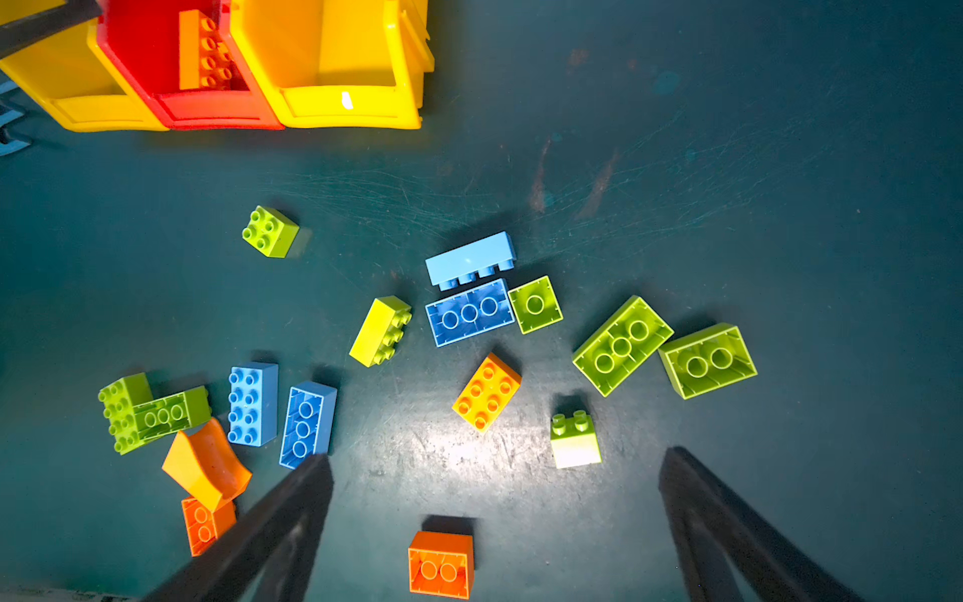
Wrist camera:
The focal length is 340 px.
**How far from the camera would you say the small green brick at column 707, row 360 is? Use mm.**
Looks like 229 mm.

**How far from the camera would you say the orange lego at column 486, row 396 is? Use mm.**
Looks like 259 mm.

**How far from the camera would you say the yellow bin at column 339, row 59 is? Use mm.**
Looks like 298 mm.

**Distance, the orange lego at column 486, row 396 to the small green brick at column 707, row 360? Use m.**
Just about 0.155 m.

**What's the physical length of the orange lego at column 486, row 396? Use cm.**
Around 5.1 cm long.

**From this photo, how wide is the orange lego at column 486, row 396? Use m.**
Best guess: 0.031 m.

